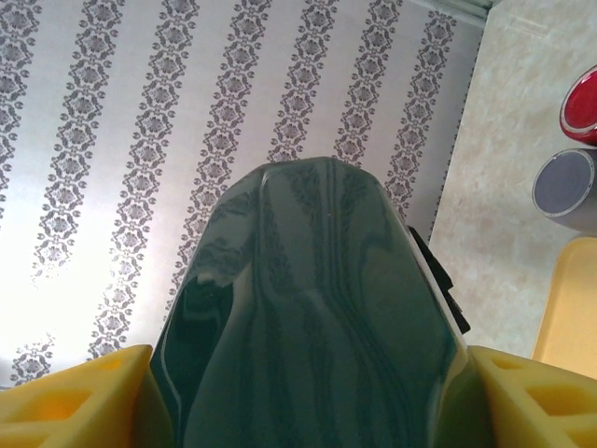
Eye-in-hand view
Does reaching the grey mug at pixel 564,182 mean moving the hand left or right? right
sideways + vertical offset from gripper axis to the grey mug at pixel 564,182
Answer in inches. right by 10.9 and down by 1.9
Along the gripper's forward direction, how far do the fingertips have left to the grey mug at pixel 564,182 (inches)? 11.4
